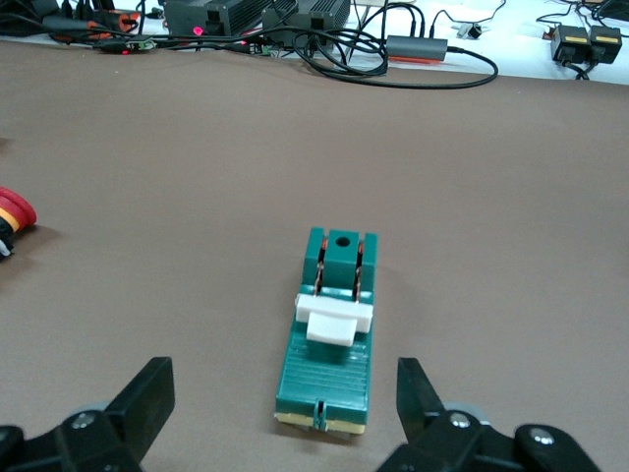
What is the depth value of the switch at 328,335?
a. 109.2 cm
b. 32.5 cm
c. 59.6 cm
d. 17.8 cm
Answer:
d
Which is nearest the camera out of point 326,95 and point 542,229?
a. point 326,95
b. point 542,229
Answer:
b
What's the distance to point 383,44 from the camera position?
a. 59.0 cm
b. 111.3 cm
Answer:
a
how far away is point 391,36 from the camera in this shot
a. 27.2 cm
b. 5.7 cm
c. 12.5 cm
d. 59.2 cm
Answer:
d
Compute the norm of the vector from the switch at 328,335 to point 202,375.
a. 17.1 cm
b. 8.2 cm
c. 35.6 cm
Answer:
b
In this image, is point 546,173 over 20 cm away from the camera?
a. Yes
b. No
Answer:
a
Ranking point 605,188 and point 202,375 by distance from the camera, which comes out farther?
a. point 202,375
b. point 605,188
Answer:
b
